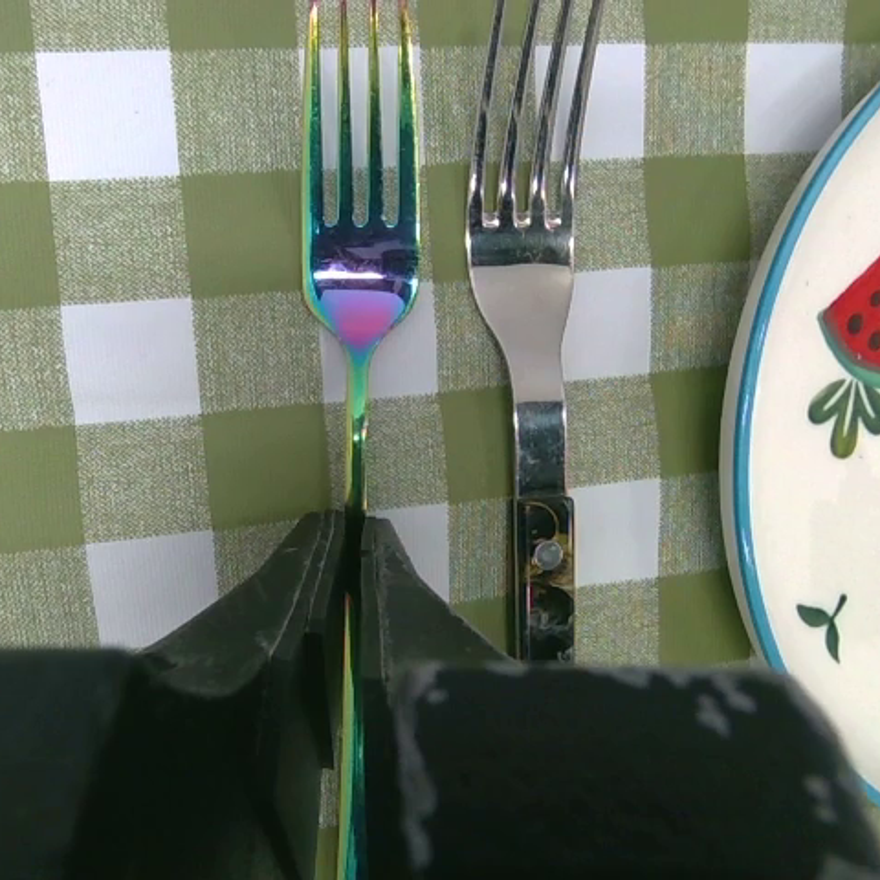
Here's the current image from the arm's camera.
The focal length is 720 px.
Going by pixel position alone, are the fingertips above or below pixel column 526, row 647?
above

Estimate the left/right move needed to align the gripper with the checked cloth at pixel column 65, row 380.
5.7cm left

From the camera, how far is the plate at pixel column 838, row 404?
16.3cm

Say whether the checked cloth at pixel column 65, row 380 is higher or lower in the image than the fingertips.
higher

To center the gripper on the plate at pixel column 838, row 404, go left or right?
right

